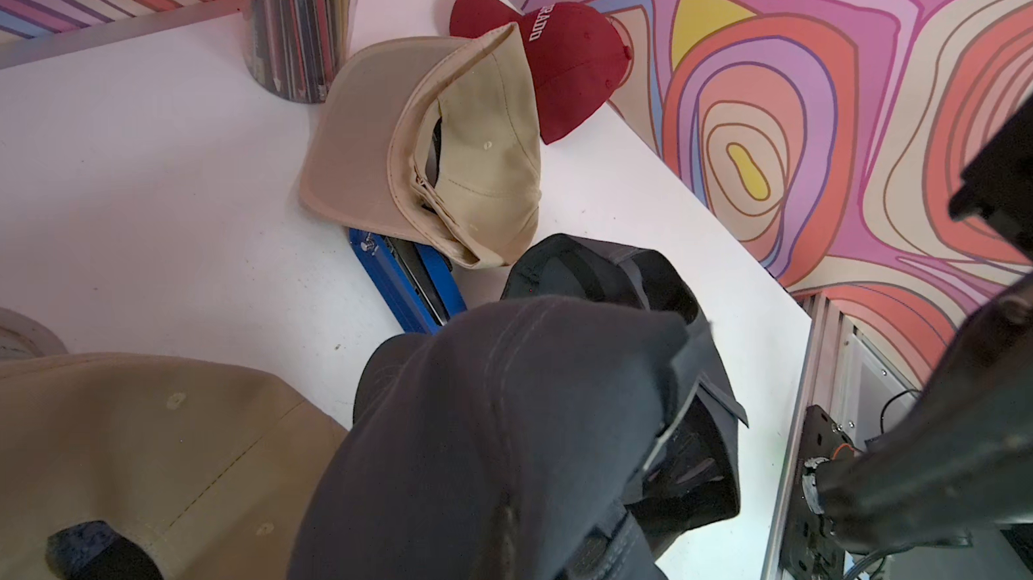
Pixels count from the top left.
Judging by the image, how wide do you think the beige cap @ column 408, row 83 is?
About 22.1 cm.
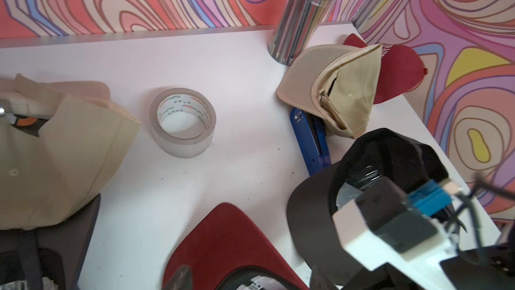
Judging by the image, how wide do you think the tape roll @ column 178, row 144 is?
About 9.5 cm.
